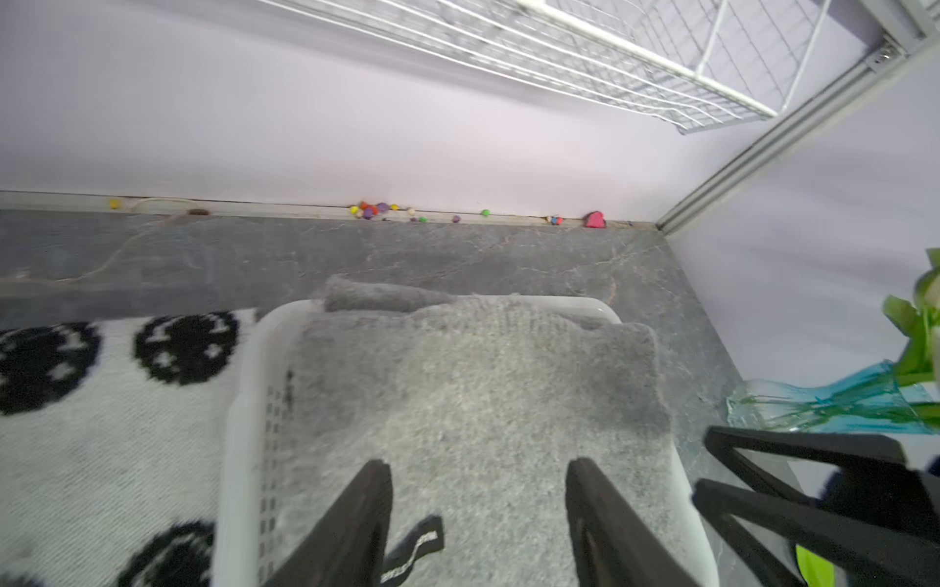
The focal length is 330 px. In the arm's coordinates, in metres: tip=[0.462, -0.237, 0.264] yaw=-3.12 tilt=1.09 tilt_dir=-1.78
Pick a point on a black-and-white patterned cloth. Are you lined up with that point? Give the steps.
Black-and-white patterned cloth: at (101, 407)
Spot straight below the gripper: (358, 501)
Error right in the picture ≈ -0.176 m
Error up in the picture ≈ 0.046 m
Picture right, in the arm's axes = (cos(yaw), sin(yaw)) = (cos(-3.12), sin(-3.12)) = (-1.000, -0.022)
Picture up, in the arm's axes = (-sin(yaw), cos(yaw)) = (0.022, -1.000)
Move = error right × picture right + error up × picture up = -0.176 × (-1.000, -0.022) + 0.046 × (0.022, -1.000) = (0.177, -0.042) m
Goal = tip + move = (0.462, -0.237) + (0.177, -0.042) = (0.639, -0.279) m
Length of the move = √(0.177² + (-0.042)²) = 0.182 m
Lined up (within 0.02 m)? 0.182 ≥ 0.02, so no
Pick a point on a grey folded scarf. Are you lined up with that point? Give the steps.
Grey folded scarf: at (483, 397)
Spot straight below the gripper: (358, 501)
Error right in the picture ≈ 0.060 m
Error up in the picture ≈ 0.058 m
Picture right, in the arm's axes = (cos(yaw), sin(yaw)) = (cos(-3.12), sin(-3.12)) = (-1.000, -0.022)
Picture up, in the arm's axes = (-sin(yaw), cos(yaw)) = (0.022, -1.000)
Move = error right × picture right + error up × picture up = 0.060 × (-1.000, -0.022) + 0.058 × (0.022, -1.000) = (-0.059, -0.059) m
Goal = tip + move = (0.462, -0.237) + (-0.059, -0.059) = (0.403, -0.296) m
Length of the move = √((-0.059)² + (-0.059)²) = 0.083 m
Lined up (within 0.02 m)? 0.083 ≥ 0.02, so no
